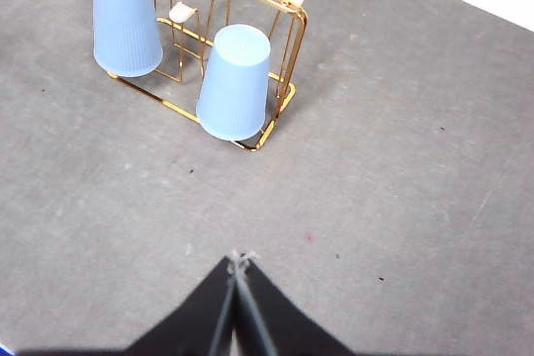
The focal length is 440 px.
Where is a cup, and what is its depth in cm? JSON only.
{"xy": [128, 47], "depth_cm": 49.1}
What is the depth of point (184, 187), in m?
0.515
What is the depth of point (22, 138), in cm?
51.7
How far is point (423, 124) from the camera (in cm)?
60.7
